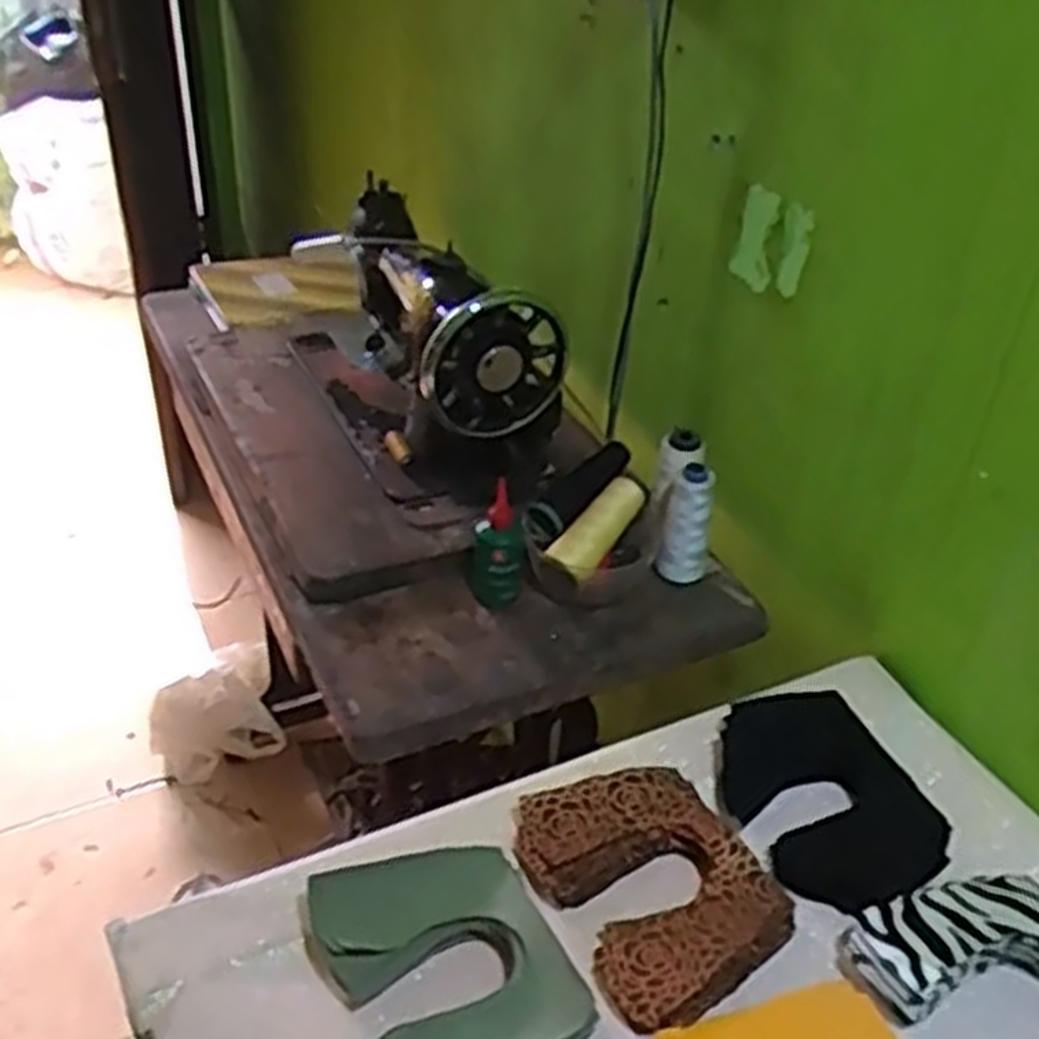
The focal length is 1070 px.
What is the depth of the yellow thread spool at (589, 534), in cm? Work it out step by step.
Endpoints: (642, 486), (563, 569)
Actual size: about 10.1 cm
Size in pixels = sqrt((642 - 563)^2 + (569 - 486)^2) = 115 px
Depth = focal length * actual size / size in pixels = 1070 * 10.1 / 115 = 94.0 cm
